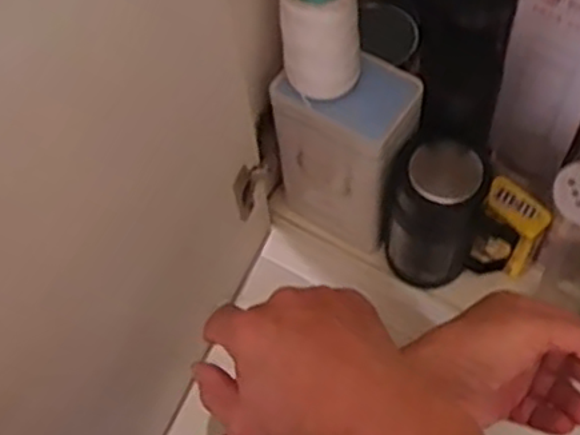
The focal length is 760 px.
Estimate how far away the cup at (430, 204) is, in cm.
64.5
